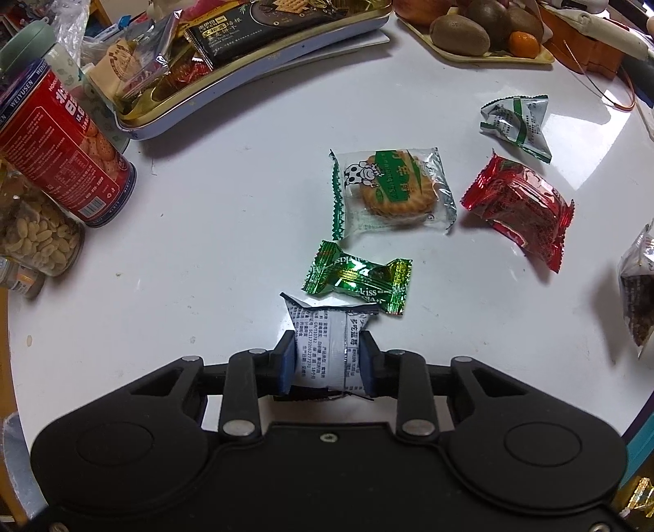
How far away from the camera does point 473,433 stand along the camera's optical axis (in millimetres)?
55

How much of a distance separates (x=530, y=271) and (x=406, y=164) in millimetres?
110

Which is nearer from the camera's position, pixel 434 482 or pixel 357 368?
pixel 434 482

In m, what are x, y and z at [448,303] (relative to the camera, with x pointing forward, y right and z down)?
(0.172, 0.071, 0.022)

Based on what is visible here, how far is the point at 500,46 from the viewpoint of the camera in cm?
24.7

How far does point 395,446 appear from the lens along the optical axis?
55mm

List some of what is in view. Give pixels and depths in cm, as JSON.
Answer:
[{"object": "gold-rimmed snack tray", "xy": [229, 86], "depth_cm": 21.7}, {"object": "small silver-white printed foil sachet", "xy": [327, 341], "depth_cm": 13.9}, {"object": "green foil candy", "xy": [357, 280], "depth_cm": 17.3}, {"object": "white table", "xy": [204, 229], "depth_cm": 20.7}]

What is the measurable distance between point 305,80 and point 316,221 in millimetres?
161

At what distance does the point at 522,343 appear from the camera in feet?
0.518

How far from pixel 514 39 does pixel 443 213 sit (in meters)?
0.278

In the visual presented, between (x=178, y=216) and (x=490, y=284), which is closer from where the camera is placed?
(x=490, y=284)

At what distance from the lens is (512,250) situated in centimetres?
17.9

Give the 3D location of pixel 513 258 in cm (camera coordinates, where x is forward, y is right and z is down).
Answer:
(17.7, 12.2, -0.5)

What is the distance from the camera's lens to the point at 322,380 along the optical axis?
0.133 meters

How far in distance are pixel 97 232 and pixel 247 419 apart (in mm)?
261

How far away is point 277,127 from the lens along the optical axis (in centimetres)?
23.5

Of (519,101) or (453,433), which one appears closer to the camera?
(453,433)

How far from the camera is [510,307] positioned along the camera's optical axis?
16.7 cm
